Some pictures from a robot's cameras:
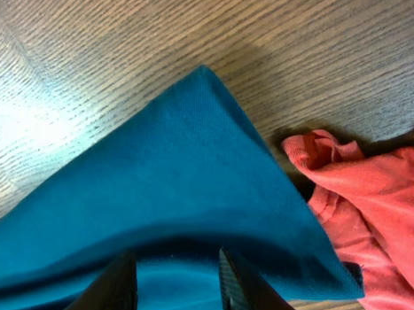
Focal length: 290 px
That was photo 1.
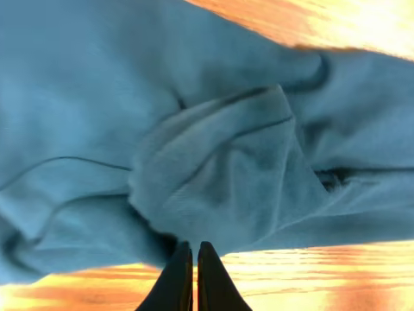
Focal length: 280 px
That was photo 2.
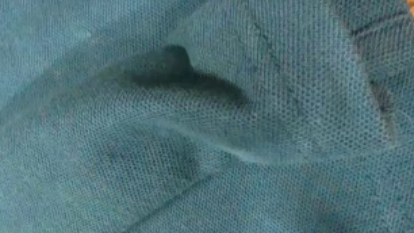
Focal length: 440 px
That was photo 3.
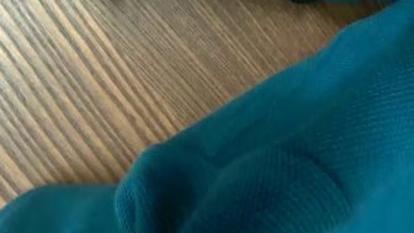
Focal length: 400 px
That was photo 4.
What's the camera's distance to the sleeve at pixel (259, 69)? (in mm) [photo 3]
117
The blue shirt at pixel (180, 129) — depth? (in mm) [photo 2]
187
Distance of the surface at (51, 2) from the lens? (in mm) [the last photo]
192
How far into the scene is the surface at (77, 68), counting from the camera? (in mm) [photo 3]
159
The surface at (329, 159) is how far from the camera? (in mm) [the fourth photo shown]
100
